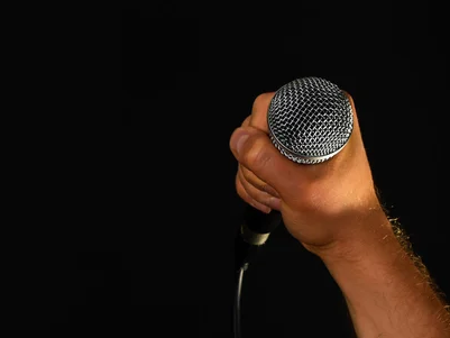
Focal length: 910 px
Can you measure the microphone located at (300, 142) to the surface at (339, 241)?
(A) 0.086 meters (B) 0.129 meters (C) 0.192 meters
A

Can you measure the surface at (360, 250) to the surface at (334, 183)?
(A) 0.127 meters (B) 0.087 meters (C) 0.060 meters
C

What distance is the microphone from the camera at?
(A) 0.548 meters (B) 0.253 meters (C) 2.557 meters (D) 1.183 meters
A

How much distance separates the camera from the surface at (360, 250)?
(A) 0.253 meters (B) 0.605 meters (C) 0.935 meters (D) 0.391 meters
B

